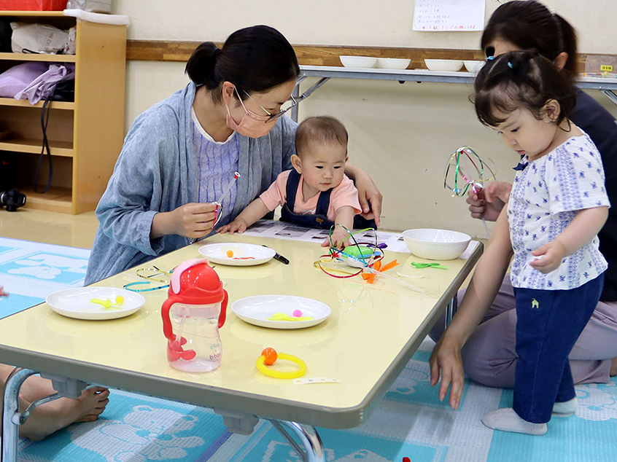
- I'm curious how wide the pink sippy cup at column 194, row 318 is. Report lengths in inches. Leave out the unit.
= 3.6
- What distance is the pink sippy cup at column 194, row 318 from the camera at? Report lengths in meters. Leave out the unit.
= 1.509
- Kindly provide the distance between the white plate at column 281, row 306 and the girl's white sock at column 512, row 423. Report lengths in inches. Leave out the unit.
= 24.3
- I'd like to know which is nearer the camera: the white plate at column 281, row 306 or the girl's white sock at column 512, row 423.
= white plate
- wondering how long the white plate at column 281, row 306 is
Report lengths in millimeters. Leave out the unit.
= 166
